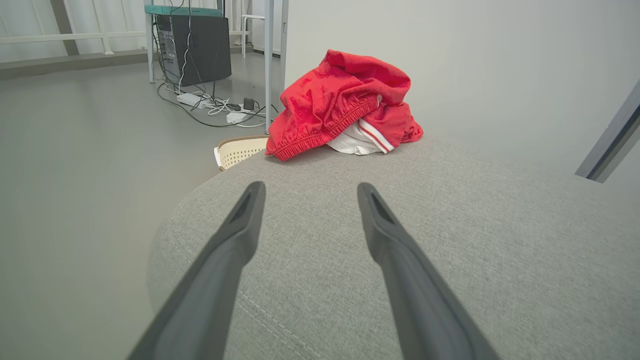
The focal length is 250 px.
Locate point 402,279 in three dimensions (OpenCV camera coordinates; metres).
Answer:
(0.022, 0.028, 0.064)

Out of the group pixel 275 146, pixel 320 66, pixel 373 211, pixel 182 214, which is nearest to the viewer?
pixel 373 211

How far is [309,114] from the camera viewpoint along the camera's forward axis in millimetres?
339

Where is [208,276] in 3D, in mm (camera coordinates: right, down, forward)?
(-29, 27, 64)

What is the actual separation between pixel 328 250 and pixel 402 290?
169mm

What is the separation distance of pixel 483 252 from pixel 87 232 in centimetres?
107.5

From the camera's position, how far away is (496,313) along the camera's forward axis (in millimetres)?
182

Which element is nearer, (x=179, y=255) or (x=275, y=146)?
(x=179, y=255)

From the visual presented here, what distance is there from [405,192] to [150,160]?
1.21 m

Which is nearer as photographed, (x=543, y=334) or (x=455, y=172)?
(x=543, y=334)

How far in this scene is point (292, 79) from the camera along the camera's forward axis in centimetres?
97.7

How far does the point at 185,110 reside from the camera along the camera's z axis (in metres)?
1.59

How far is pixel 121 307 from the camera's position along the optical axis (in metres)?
0.58

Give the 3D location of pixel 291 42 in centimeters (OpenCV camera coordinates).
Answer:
(-10.1, -49.2, 90.6)

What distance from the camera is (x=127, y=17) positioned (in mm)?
2213

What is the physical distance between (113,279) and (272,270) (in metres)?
0.72

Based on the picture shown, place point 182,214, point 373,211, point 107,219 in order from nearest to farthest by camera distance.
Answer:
point 373,211
point 182,214
point 107,219

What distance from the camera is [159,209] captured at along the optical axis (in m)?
0.87

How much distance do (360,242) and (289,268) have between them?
2.79 inches

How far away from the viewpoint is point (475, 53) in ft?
2.08

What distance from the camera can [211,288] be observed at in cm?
6.1

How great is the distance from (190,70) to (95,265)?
1.54m

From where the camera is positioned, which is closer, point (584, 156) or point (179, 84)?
point (584, 156)
